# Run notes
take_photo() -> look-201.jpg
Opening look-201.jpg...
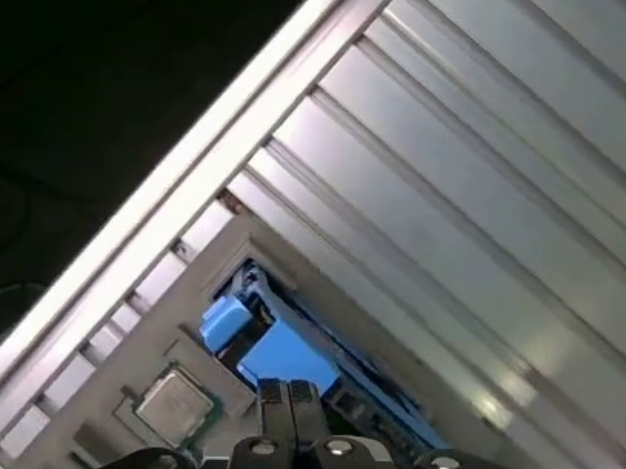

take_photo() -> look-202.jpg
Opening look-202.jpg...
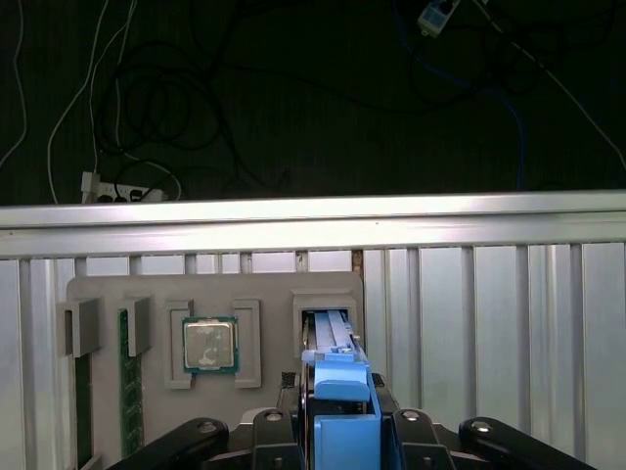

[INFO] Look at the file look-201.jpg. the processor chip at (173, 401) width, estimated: 3.3 cm.
